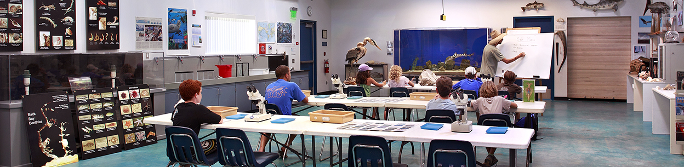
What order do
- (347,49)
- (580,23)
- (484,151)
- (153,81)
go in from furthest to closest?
1. (347,49)
2. (580,23)
3. (153,81)
4. (484,151)

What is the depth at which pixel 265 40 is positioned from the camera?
36.1 ft

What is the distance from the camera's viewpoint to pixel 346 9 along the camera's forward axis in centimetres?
1335

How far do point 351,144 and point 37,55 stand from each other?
4.23 m

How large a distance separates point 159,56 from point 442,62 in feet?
22.8

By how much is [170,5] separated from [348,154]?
6050 millimetres

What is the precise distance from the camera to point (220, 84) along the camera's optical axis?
8.61m

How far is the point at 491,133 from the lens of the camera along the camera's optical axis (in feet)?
12.2

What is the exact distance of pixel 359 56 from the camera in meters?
11.2

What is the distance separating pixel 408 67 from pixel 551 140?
5900 millimetres

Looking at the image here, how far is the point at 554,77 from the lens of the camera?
448 inches

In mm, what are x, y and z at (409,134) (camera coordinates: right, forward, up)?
(499, 3707, -379)

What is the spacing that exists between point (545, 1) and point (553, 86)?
1.92 meters

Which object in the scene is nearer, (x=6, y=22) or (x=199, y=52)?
(x=6, y=22)

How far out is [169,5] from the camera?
28.0ft

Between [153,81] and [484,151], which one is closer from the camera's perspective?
[484,151]

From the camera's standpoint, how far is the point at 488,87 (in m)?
5.67

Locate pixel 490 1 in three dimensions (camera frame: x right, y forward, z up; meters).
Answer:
(3.48, 11.77, 1.91)

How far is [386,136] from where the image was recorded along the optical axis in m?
3.72

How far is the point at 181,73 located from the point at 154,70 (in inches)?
67.7

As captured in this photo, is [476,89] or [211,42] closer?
[476,89]

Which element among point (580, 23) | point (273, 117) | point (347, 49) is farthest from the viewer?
point (347, 49)

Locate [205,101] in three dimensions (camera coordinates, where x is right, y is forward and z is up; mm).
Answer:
(-2244, 8258, -288)
